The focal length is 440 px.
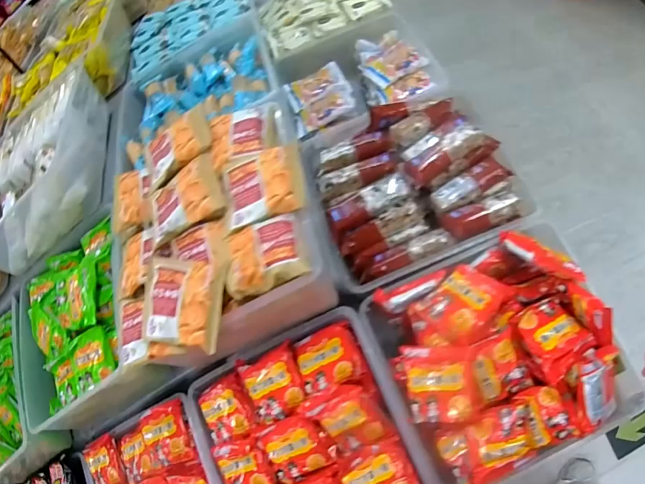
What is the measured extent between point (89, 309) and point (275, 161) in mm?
353

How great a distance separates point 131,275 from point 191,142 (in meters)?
0.191

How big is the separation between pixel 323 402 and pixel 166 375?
280 mm

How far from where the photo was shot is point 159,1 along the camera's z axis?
1.094 m

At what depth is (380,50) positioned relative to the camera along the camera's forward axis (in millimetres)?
899

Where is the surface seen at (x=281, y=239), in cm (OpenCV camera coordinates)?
(-4.7, -0.4, 50.4)

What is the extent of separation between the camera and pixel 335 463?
1.767 ft

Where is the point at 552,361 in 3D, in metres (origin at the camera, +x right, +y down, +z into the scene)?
(0.274, 0.143, 0.468)

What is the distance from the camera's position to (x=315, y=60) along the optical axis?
96.0cm

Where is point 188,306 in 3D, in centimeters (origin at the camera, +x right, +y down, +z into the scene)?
(-15.5, 6.6, 48.5)

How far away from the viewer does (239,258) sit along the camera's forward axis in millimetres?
494

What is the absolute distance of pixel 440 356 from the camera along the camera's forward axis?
1.662ft

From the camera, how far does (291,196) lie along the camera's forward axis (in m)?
0.519

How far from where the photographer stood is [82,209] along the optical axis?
675mm

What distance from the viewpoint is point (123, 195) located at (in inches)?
24.72
